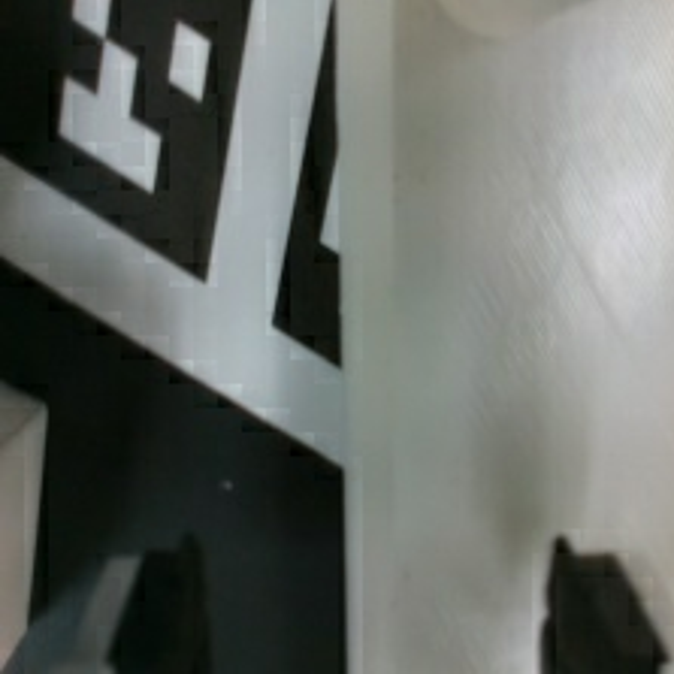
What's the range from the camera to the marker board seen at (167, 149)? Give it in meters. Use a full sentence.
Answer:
The estimated depth of the marker board seen at (167, 149) from the camera is 0.089 m.
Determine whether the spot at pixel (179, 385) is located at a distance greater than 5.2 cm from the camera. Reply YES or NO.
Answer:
YES
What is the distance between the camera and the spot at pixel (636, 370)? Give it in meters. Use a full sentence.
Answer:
The spot at pixel (636, 370) appears at a camera distance of 0.090 m.
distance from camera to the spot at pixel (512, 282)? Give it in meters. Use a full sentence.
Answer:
The spot at pixel (512, 282) has a depth from the camera of 0.089 m.
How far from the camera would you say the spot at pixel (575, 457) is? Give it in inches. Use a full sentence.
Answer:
In camera coordinates, the spot at pixel (575, 457) has a depth of 3.7 in.
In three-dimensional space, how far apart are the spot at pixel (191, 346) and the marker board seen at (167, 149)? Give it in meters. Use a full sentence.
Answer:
The 3D distance between the spot at pixel (191, 346) and the marker board seen at (167, 149) comes to 0.021 m.
